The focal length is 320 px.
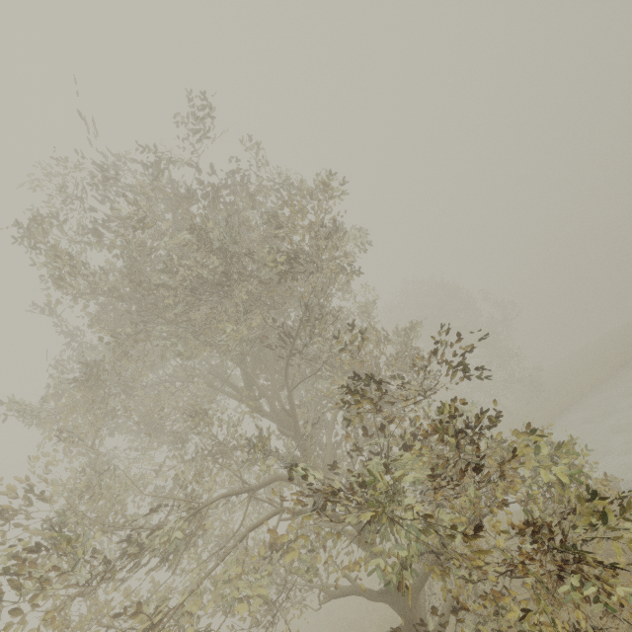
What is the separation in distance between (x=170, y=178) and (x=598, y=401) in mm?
28114

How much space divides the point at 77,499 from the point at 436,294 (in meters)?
35.0

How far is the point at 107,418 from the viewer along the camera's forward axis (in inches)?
328

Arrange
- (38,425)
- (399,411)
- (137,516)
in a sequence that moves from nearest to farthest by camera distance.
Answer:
(137,516)
(38,425)
(399,411)

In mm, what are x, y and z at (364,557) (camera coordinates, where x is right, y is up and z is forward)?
(720, -3558, 4656)

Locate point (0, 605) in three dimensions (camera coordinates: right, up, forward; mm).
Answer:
(-3873, -3558, 3879)

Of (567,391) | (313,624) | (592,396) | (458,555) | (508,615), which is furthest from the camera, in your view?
(567,391)

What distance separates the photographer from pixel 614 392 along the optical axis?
21.0m

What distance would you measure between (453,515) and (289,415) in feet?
13.2

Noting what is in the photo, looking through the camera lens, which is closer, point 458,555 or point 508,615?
point 458,555

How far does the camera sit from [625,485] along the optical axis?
463 inches

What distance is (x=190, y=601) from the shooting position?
442 centimetres

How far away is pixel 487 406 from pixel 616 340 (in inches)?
541

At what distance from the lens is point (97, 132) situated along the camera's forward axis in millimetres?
5930

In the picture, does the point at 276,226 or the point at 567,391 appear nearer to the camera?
the point at 276,226

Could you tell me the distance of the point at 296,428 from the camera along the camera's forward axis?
25.5ft

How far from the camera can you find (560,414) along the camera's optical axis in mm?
24266

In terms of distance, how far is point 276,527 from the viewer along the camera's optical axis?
602 cm

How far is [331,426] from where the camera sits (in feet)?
29.5

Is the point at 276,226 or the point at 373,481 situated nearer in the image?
the point at 373,481

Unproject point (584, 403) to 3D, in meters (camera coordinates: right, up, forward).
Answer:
(19.47, -6.35, 22.95)

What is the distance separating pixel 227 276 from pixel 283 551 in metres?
5.02
